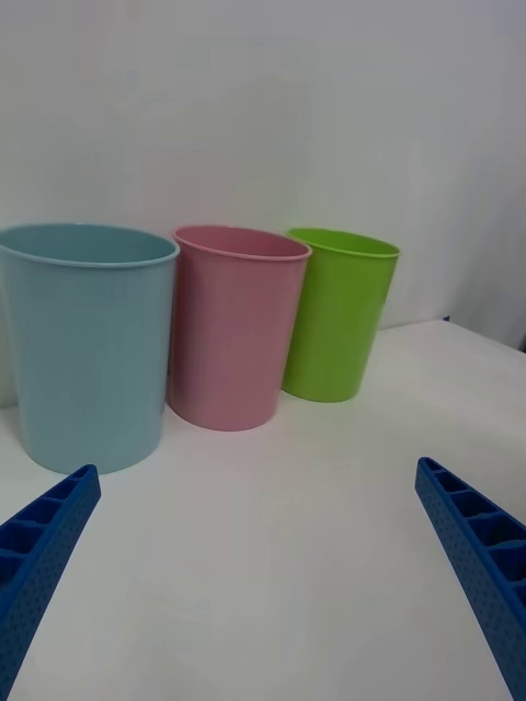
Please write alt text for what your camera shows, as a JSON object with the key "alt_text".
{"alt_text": "Three open-topped containers stand in a row against a white wall on a white surface, with blue gripper fingers at either side of the view."}
In three-dimensional space, how far apart are pixel (413,60) and pixel (293,266)? Reply in plain English.
Approximately 0.473 m.
Say which is nearer to the lens: the light blue bin at (89,341) or the pink bin at (233,325). Reply in plain English.
The closer one is the light blue bin.
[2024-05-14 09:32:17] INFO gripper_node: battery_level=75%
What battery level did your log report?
75%
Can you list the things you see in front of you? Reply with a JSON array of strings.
["light blue container", "pink container", "lime green container", "white surface", "white wall", "two blue gripper fingers"]
Distance of the lime green cup at (336,312) relative to pixel (335,477)? Reply in plain English.
I get 0.218 m.
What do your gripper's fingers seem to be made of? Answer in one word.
Plastic
Kindly provide the distance between the pink bin at (233,325) and the light blue bin at (89,341). Reply in plain English.
That's roughly 0.156 m.
